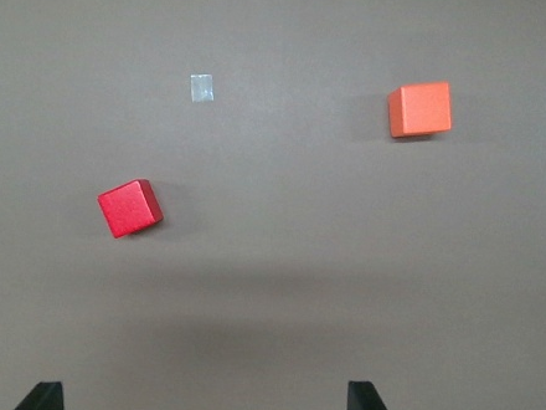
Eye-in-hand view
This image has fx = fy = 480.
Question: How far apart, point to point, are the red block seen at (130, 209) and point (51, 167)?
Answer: 123 millimeters

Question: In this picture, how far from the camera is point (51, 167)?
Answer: 537 millimeters

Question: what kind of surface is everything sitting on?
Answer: a plain grey surface

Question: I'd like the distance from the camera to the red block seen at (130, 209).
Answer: 497 millimeters

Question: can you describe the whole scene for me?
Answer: two blocks sit apart on a plain grey surface, a red one on the left and an orange one at the upper right. a small, pale, shiny square lies flat near the top, left of the middle. the dark tips of a gripper poke in at the bottom edge.

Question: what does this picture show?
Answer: a red block, an orange block and a small shiny square on a grey surface, with two dark gripper tips at the bottom edge.

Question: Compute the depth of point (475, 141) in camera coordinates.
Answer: 554 millimeters

